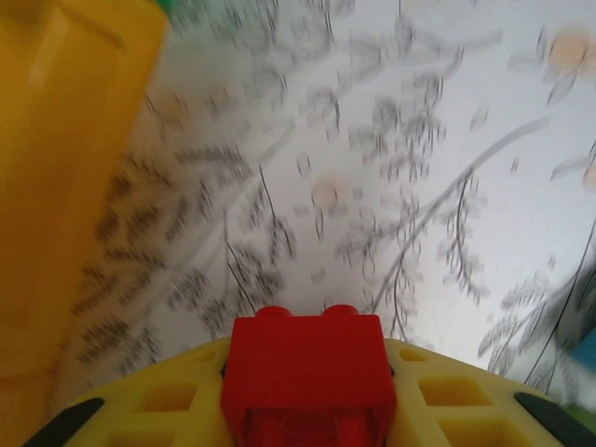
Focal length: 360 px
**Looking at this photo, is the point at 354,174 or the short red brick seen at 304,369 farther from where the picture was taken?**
point at 354,174

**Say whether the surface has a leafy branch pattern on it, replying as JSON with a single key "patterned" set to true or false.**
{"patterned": true}

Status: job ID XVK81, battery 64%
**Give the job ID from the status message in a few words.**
Job ID XVK81

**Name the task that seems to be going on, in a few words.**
Picking up or moving a toy brick

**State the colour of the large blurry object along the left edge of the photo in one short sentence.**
It is yellow-orange.

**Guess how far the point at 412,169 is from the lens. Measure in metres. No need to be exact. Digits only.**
0.13

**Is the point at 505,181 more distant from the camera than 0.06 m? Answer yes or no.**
yes

